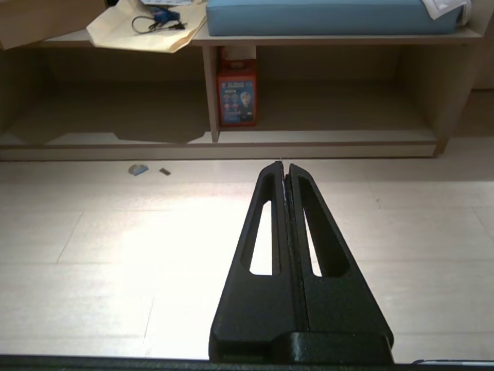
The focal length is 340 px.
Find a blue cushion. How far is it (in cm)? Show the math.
Pixel: (239, 17)
Edges: (207, 18), (457, 18)
Span in pixels = 457 - 207 = 250 px
Physical span ~ 70.3 cm
Depth = focal length * physical span / span in pixels = 340 * 70.3 / 250 = 95.6 cm
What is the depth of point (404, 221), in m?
1.001
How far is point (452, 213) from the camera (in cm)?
102.6
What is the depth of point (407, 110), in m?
1.330
